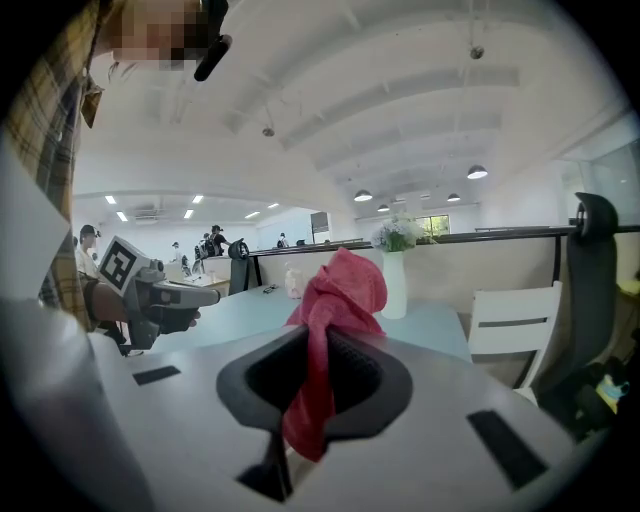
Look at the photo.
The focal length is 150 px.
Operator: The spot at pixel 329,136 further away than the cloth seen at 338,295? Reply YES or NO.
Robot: YES.
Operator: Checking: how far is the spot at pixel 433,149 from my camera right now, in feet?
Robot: About 9.8 feet.
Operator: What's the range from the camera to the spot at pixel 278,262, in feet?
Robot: About 3.4 feet.
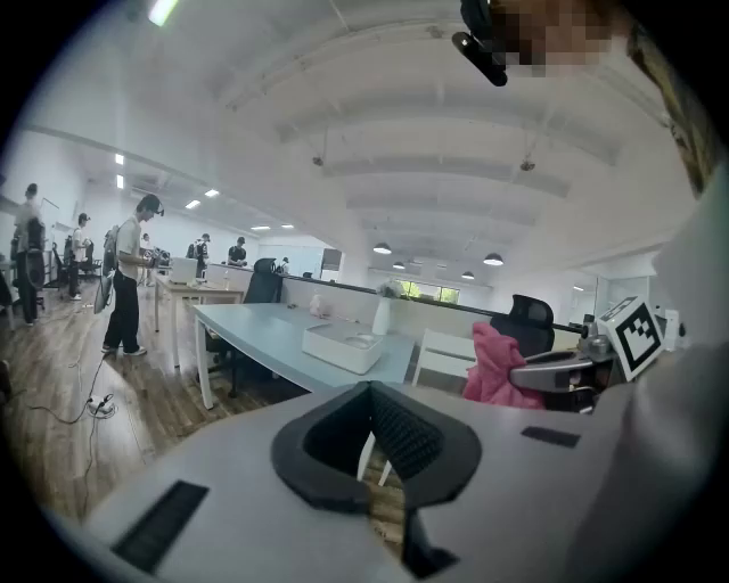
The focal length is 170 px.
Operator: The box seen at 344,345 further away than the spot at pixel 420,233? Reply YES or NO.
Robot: NO.
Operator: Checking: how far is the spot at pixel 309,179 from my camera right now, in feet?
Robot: About 11.6 feet.
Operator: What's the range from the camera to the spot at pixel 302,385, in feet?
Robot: About 1.5 feet.
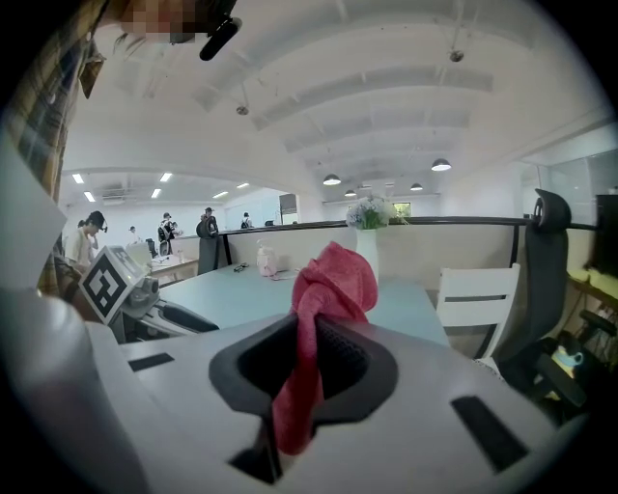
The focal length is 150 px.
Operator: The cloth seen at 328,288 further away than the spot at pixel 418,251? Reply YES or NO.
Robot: NO.
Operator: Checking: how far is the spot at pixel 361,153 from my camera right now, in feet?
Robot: About 13.7 feet.
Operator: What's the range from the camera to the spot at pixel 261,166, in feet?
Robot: About 11.8 feet.
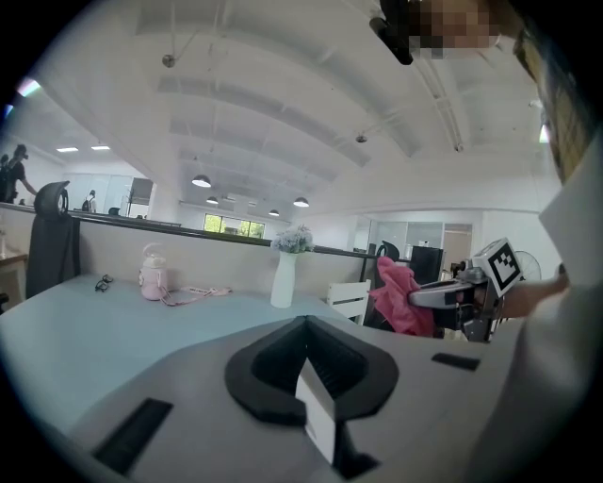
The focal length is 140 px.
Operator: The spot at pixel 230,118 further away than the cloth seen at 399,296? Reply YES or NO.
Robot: YES.
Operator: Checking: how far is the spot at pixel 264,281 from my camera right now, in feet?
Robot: About 2.3 feet.
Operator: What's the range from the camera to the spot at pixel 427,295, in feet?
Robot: About 0.6 feet.
